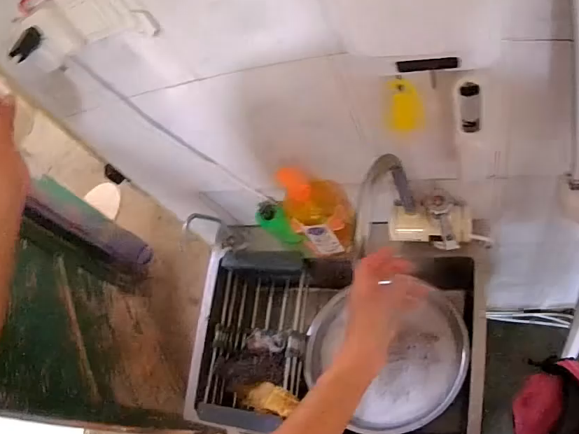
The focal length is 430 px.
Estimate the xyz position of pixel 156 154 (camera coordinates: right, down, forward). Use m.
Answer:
(-0.249, -0.116, 0.779)

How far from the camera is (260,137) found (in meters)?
0.679

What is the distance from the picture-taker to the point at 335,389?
39.0 cm

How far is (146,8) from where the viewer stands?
443mm

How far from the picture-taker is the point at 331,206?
0.743 m

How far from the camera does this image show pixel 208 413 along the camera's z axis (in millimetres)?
845

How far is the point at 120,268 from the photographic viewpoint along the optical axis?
6.403ft

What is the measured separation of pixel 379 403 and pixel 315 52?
0.639 metres

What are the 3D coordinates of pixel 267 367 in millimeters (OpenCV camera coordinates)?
(-47, 314, 866)

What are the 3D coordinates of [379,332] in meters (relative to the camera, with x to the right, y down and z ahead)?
(0.095, 0.122, 0.442)

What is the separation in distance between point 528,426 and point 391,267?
29.0cm

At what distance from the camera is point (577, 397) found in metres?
0.409

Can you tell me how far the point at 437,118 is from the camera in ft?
1.689

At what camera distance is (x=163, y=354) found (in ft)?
5.717
